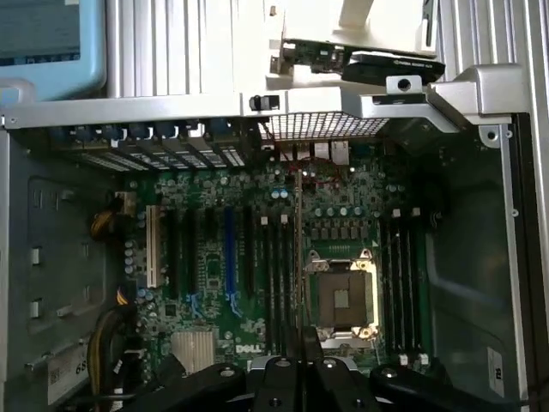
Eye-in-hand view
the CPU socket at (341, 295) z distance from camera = 35.8 cm.
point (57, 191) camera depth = 27.2 cm.
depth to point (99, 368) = 28.2 cm.
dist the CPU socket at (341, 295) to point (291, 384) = 27.6 cm.
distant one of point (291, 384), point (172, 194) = Point (172, 194).
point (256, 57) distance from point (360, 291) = 29.2 cm.
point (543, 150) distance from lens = 37.9 cm.
